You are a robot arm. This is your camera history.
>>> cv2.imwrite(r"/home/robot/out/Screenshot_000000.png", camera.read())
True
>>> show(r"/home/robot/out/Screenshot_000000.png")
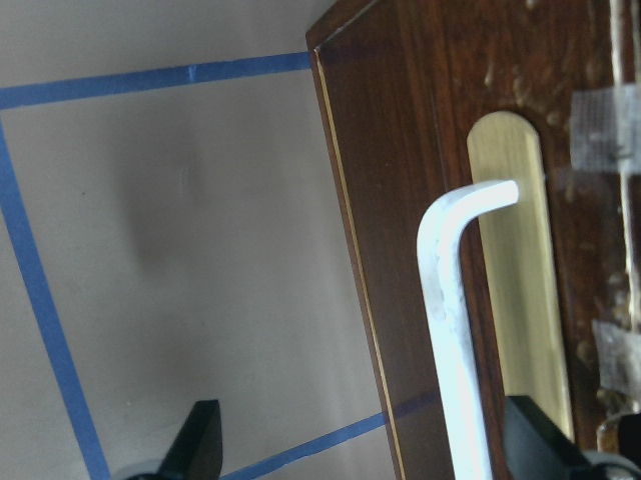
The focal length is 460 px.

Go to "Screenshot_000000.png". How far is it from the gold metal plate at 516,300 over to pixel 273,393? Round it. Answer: About 18 centimetres.
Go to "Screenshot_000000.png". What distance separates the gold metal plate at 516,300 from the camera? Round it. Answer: About 15 centimetres.
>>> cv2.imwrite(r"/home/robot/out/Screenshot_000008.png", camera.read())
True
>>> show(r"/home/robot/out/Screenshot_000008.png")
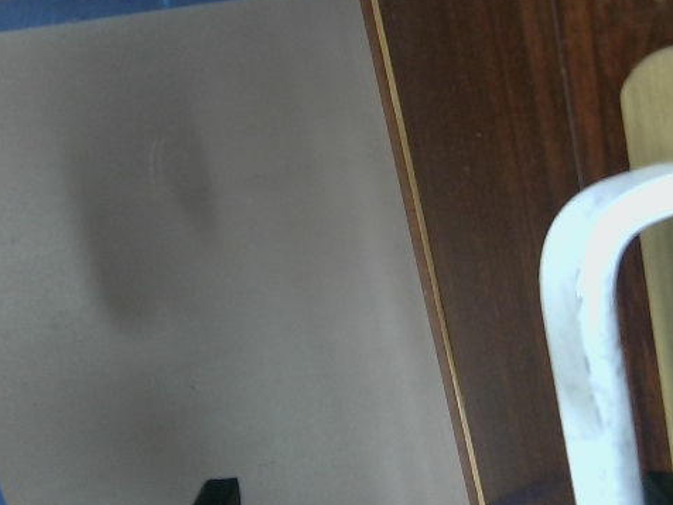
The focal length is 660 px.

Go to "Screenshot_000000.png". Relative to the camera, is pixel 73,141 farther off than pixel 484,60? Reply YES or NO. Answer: YES.
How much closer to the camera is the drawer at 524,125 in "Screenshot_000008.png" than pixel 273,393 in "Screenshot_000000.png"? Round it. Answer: 12 centimetres.
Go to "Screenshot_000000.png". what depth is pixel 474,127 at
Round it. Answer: About 15 centimetres.
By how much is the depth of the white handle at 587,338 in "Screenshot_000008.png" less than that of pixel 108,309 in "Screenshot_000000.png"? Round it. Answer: 14 centimetres.
